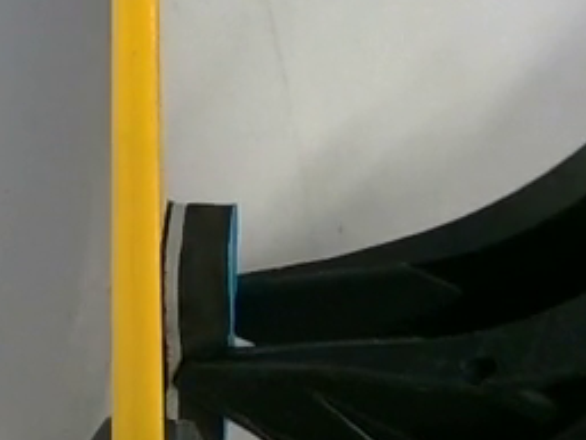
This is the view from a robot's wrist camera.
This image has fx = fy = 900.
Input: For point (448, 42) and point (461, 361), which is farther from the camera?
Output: Point (448, 42).
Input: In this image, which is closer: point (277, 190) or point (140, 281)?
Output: Point (140, 281).
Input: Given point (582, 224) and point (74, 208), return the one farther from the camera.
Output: Point (74, 208).
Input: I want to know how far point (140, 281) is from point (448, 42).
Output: 44.1 cm.
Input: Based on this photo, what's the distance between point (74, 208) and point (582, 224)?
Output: 18.0 cm.
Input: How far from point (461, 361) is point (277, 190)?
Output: 20.8 cm.
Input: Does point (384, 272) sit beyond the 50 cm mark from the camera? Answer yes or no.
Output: No.
